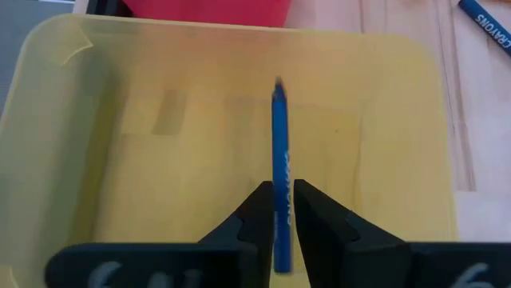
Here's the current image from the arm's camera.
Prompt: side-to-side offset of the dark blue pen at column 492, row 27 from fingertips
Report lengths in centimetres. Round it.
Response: right by 17 centimetres

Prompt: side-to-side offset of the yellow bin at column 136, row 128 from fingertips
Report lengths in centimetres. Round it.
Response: left by 9 centimetres

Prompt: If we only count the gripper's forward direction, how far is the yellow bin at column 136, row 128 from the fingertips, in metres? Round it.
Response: 0.07 metres

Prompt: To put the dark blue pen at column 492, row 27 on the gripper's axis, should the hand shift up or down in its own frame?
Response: up

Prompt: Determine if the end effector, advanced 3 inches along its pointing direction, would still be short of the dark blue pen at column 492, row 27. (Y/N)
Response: Y

